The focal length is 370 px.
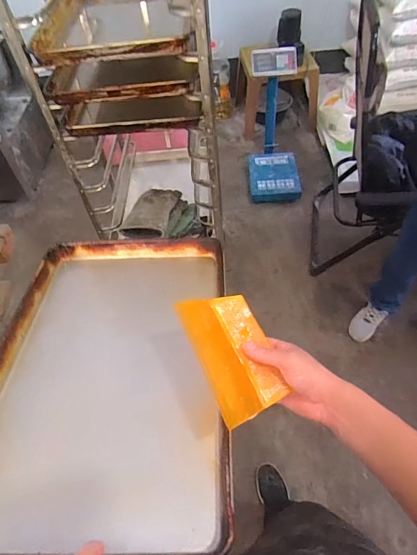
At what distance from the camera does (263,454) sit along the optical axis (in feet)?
4.886

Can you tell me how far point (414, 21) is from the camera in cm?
205.3

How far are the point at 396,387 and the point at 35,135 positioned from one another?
2605 millimetres

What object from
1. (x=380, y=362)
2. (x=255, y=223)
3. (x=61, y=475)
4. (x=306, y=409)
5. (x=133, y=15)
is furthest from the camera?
(x=255, y=223)

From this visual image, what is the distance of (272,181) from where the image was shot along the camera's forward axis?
2279 mm

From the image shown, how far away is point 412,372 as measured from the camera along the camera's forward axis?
5.504 feet

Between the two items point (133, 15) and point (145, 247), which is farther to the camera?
point (133, 15)

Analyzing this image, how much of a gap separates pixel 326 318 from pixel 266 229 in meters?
0.634

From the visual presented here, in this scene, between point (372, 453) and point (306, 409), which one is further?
point (306, 409)

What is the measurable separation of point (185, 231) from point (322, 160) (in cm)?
166.4

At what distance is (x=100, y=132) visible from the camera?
3.423 ft

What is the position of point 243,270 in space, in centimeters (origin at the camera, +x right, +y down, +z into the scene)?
(19.0, -3.9, 202.9)

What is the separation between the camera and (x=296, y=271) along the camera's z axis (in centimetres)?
199.2

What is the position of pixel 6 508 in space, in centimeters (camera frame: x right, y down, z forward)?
(-28.7, 32.8, 52.5)

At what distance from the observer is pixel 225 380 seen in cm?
48.6

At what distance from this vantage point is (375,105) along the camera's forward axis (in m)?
1.355

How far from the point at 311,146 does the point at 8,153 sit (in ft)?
6.679

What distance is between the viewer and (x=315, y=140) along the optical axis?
2654 millimetres

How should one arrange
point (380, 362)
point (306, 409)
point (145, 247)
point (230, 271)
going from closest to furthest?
1. point (306, 409)
2. point (145, 247)
3. point (380, 362)
4. point (230, 271)

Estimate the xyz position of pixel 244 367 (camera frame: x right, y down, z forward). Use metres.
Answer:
(0.049, 0.123, 0.504)

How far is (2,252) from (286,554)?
2.160m

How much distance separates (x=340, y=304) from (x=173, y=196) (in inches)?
39.42
